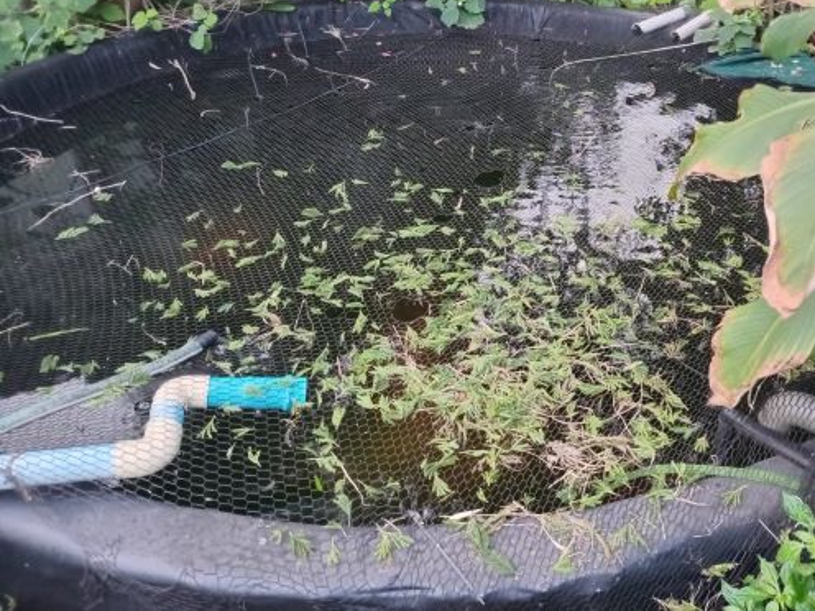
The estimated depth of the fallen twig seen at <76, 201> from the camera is 2.53 m.
